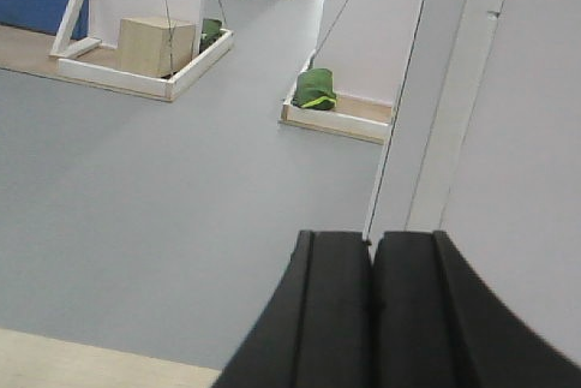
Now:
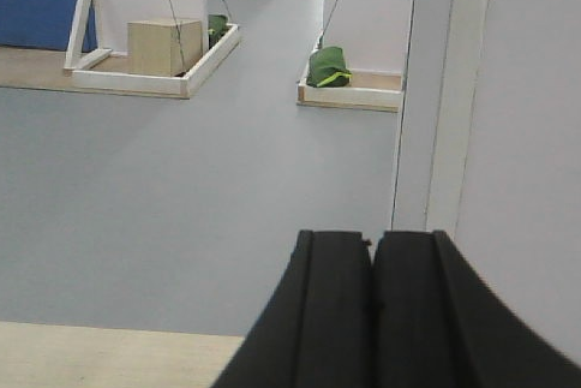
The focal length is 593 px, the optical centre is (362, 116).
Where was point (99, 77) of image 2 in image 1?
[84, 68]
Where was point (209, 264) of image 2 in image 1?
[167, 282]
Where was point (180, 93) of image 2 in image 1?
[164, 95]
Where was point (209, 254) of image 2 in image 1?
[168, 270]
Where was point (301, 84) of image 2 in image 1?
[286, 103]
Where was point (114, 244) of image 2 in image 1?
[74, 248]
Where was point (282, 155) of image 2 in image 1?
[257, 174]
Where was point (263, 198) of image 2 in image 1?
[231, 218]
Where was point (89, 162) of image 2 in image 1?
[61, 157]
